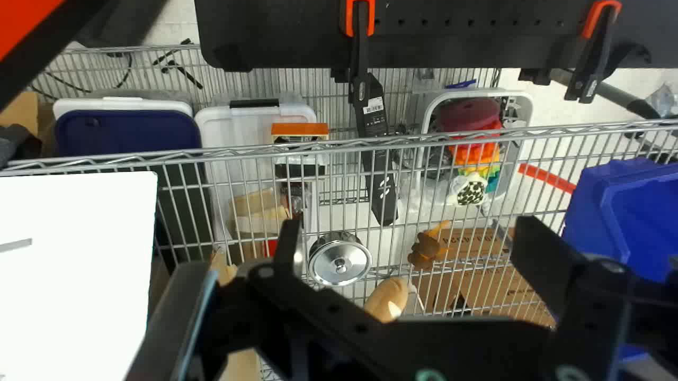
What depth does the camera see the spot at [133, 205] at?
approx. 48.6cm
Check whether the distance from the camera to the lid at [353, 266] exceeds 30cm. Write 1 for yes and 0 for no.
1
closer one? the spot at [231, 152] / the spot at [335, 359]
the spot at [335, 359]
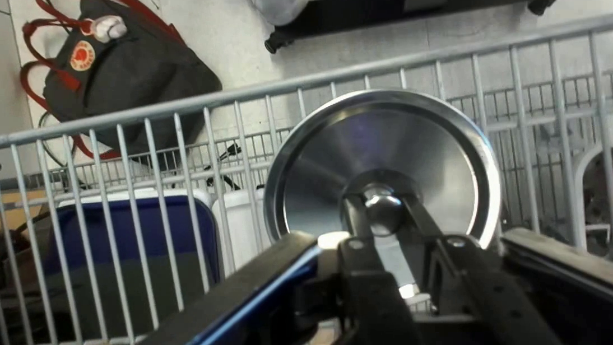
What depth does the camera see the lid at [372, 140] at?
approx. 20.4cm
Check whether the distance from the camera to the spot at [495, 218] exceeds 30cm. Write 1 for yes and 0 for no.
0
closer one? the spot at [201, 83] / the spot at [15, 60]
the spot at [201, 83]
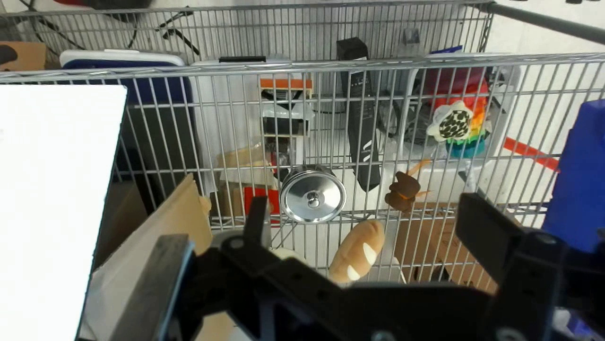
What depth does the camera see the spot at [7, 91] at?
approx. 43.9cm
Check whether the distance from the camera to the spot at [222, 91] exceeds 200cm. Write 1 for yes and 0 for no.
0
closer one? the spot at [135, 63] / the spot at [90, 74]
the spot at [90, 74]
